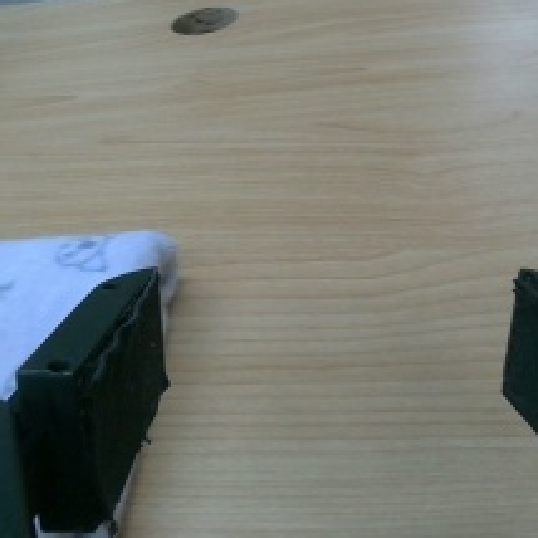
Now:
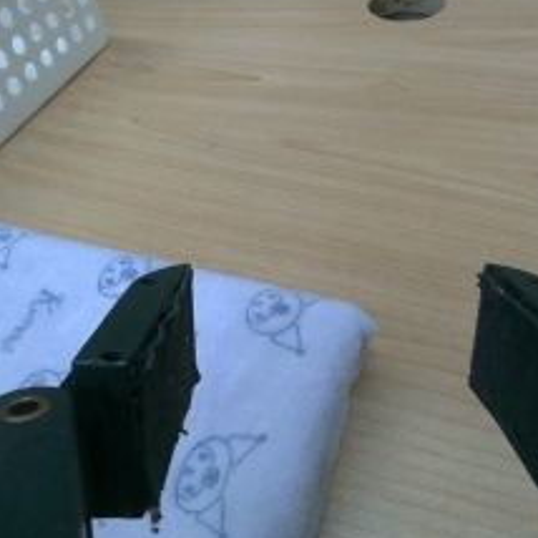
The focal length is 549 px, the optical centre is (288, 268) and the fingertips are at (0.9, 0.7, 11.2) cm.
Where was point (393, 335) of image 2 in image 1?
[208, 264]
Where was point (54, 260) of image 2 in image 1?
out of view
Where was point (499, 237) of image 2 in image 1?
[289, 174]
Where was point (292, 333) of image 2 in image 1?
[97, 258]
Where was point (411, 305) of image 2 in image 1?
[221, 238]
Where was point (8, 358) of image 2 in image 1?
out of view
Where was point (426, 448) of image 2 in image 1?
[239, 339]
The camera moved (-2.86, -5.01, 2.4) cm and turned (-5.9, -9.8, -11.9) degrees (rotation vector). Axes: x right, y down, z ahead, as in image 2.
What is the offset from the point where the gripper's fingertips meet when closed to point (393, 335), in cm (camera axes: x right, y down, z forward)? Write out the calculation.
Same point in image 1: (208, 264)
Lens distortion: small
Corrected for the turn = (208, 264) rotated by (5.9, 9.8, 11.9) degrees = (310, 201)
Parallax in y = 201 - 335 = -134 px
Pixels from centre = 201 - 268 = -67 px
Depth = (focal length × move down - pixels from centre × move ahead) / parallax = (549 × (-5.01) - (-67) × 2.4) / (-134) = (-2750.49 - (-160.8)) / (-134) = -2589.69 / (-134) = 19.3 cm
Right of the camera = (x - centre x) × depth / focal length = (393 - 288) × 19.3 / 549 = 3.7 cm
Down from the camera = (y - centre y) × depth / focal length = (335 - 268) × 19.3 / 549 = 2.4 cm
Offset = (right, down, depth) - fingertips = (3.7, 2.4, 19.3) - (0.9, 0.7, 11.2) = (2.8, 1.7, 8.1) cm
Between the fingers? no
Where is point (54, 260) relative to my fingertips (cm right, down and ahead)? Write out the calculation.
Same point in image 1: out of view, so can't triangulate
Depth by eye ≈ 19.9 cm
Right of the camera = (x - centre x) × depth / focal length = (54 - 288) × 19.9 / 549 = -8.5 cm
Down from the camera = (y - centre y) × depth / focal length = (260 - 268) × 19.9 / 549 = -0.3 cm
Offset = (right, down, depth) - fingertips = (-8.5, -0.3, 19.9) - (0.9, 0.7, 11.2) = (-9.4, -1.0, 8.7) cm
Between the fingers? no
